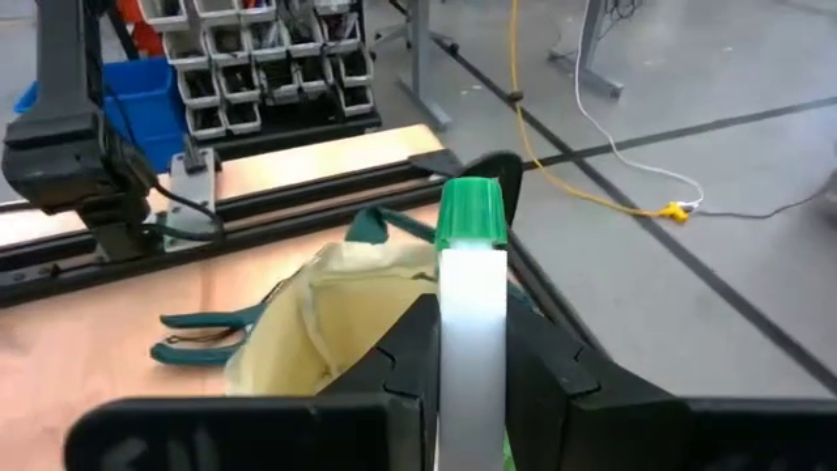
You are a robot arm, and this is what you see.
the green nozzle cap real width: 15 mm
